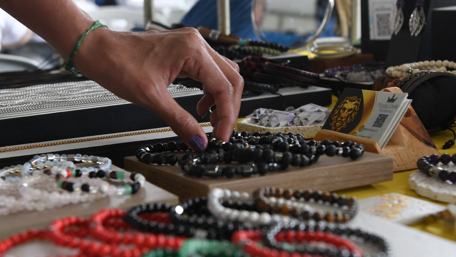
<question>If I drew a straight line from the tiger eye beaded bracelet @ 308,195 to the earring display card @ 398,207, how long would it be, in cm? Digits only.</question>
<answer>7.0</answer>
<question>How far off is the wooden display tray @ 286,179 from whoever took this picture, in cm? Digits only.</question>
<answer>58.5</answer>
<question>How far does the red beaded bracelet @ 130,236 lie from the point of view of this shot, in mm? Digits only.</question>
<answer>469</answer>
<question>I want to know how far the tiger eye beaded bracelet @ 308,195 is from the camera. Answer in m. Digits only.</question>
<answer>0.554</answer>
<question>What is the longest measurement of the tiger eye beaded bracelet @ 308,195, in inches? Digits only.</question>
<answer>2.9</answer>
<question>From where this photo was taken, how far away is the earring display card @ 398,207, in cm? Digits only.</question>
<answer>56.2</answer>
